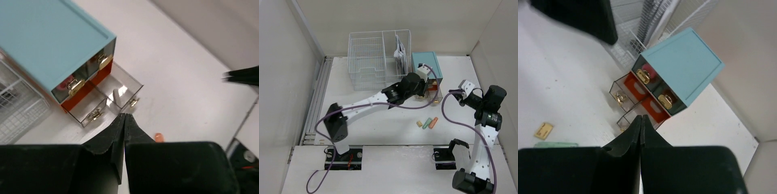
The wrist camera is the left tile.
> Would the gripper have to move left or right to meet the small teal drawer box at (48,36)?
left
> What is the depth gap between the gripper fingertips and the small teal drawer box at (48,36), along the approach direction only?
18.8 cm ahead.
